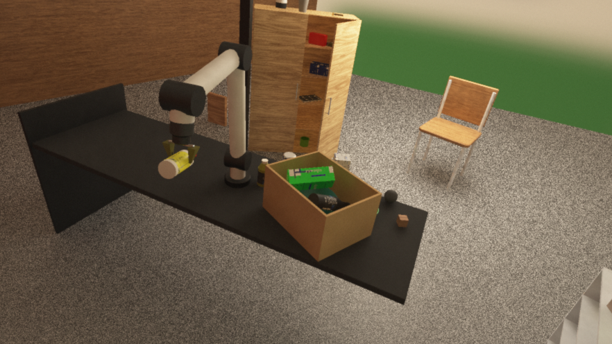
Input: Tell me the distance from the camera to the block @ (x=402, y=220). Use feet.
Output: 5.3
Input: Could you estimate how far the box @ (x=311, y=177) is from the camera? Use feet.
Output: 4.8
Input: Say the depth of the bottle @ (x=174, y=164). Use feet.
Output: 3.6
